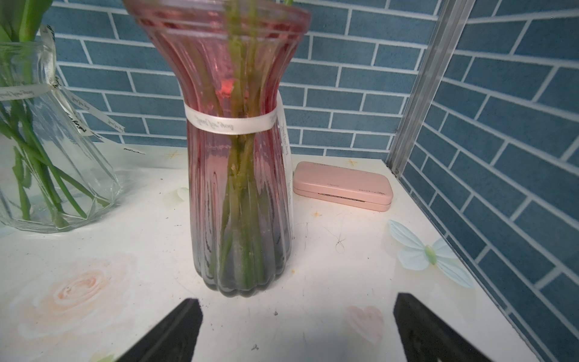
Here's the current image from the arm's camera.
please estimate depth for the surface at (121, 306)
around 196 millimetres
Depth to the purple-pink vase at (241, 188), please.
around 150 millimetres
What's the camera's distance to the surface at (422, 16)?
around 369 millimetres
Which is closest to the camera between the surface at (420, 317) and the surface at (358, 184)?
the surface at (420, 317)
